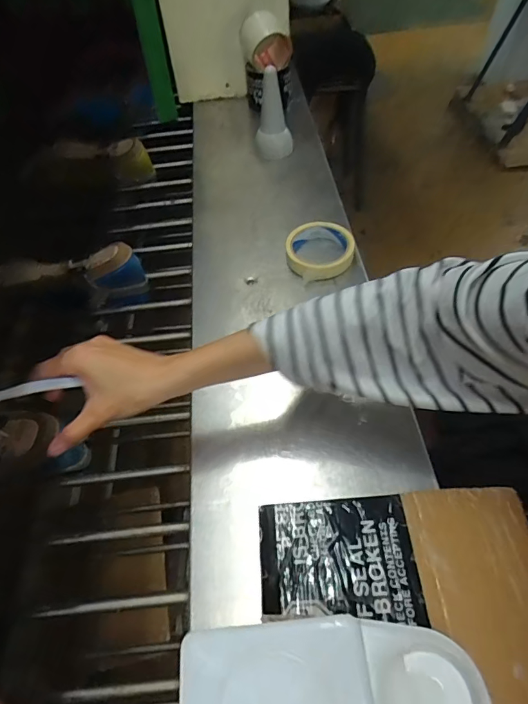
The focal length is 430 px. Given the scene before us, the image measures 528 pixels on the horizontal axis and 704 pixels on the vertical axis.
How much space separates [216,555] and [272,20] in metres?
0.92

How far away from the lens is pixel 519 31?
204.3 centimetres

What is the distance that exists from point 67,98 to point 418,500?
3.448 feet

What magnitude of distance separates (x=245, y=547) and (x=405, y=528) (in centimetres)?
14.4

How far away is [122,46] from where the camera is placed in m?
0.83

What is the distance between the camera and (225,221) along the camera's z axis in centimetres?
67.8

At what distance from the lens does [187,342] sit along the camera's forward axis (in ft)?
1.98

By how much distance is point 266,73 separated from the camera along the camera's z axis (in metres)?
0.72

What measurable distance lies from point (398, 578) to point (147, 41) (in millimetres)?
956

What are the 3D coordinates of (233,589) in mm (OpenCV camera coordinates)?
(-26, 204, 369)

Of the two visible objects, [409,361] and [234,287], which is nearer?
[409,361]

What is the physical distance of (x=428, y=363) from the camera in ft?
1.16

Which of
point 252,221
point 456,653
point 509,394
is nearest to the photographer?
point 456,653

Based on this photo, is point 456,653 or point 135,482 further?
point 135,482

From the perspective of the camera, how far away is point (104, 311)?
639 millimetres

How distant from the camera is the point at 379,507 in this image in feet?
1.29

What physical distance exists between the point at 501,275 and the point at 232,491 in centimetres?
29.5

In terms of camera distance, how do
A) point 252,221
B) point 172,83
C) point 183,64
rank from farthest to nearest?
point 183,64 > point 172,83 > point 252,221

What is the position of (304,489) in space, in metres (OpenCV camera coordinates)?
(0.039, 0.132, 0.412)

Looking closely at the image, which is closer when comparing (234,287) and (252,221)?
(234,287)

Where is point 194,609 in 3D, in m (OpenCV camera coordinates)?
(-0.058, 0.214, 0.358)

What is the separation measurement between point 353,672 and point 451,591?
14.8cm

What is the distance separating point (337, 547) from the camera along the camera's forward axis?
1.228ft
